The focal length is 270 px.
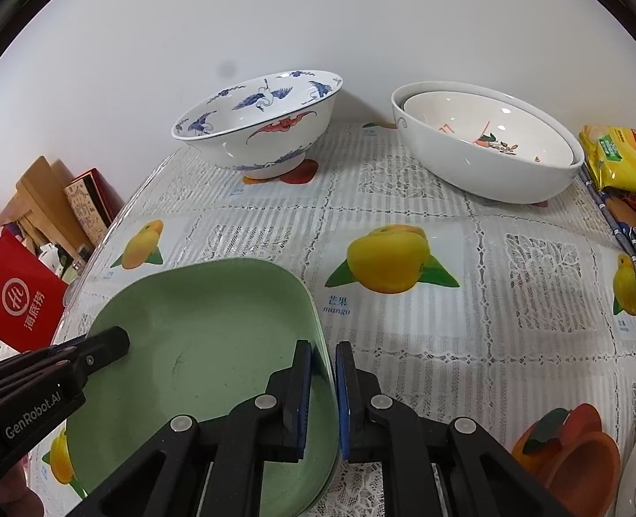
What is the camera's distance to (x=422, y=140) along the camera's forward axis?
0.186 meters

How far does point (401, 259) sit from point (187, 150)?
1.226 ft

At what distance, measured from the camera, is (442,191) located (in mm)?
224

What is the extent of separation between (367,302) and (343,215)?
0.271 feet

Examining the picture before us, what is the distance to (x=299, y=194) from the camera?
248 millimetres

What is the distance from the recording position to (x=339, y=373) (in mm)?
89

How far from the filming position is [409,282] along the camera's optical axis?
0.170 metres

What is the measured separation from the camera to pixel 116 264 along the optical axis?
0.242 meters

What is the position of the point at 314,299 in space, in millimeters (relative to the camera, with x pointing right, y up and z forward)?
(-2, -26, 175)

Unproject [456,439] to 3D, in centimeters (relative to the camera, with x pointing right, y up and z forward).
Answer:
(3.6, -4.6, 5.3)

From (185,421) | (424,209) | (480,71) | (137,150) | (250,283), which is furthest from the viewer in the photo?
(137,150)

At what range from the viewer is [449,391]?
0.408ft

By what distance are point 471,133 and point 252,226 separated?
0.873ft

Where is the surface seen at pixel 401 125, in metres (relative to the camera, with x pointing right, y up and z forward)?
(0.068, 0.113, 0.202)

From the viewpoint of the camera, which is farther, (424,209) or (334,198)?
(334,198)

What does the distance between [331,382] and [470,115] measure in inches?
12.74

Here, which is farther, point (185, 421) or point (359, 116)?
point (359, 116)

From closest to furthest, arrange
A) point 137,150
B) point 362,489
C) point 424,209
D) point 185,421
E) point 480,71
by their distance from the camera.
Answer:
point 185,421 < point 362,489 < point 424,209 < point 480,71 < point 137,150

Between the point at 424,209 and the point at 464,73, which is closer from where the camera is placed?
the point at 424,209

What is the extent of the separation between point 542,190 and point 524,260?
5.9 centimetres

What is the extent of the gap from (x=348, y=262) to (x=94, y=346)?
0.167 metres

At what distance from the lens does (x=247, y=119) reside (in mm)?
314

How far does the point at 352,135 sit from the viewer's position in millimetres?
311
